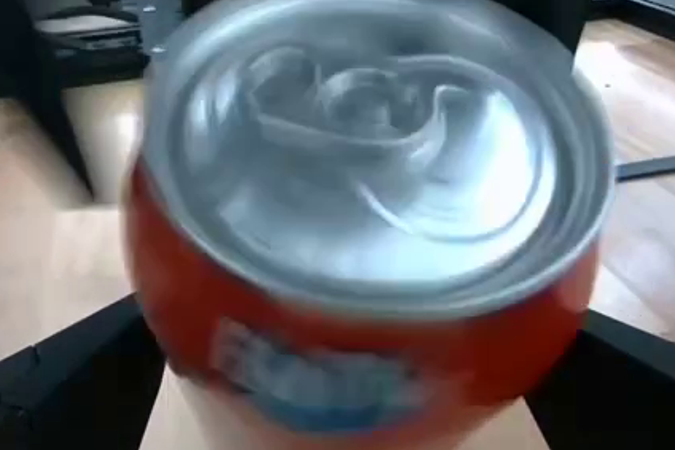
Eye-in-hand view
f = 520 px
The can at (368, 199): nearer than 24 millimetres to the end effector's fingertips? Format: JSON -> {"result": false}
